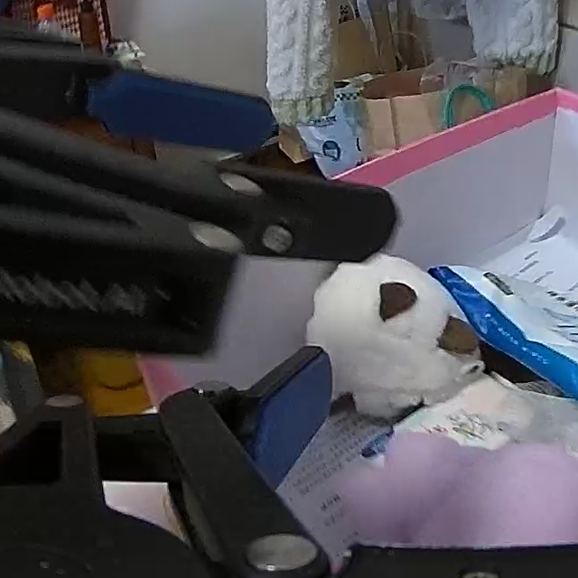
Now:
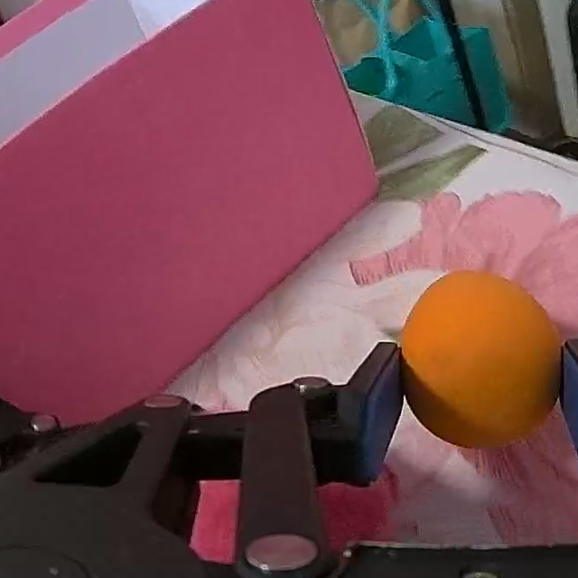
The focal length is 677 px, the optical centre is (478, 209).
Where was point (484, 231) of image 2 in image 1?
out of view
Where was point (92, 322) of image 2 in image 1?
out of view
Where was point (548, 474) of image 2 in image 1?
out of view
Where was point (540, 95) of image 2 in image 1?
out of view
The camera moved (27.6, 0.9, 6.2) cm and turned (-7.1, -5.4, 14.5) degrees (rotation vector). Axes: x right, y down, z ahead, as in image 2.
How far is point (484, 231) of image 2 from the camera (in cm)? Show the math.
In image 1: out of view, so can't triangulate
Estimated depth ~ 24.9 cm
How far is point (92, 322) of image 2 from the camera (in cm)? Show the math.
In image 1: out of view, so can't triangulate
Estimated depth ~ 19.4 cm
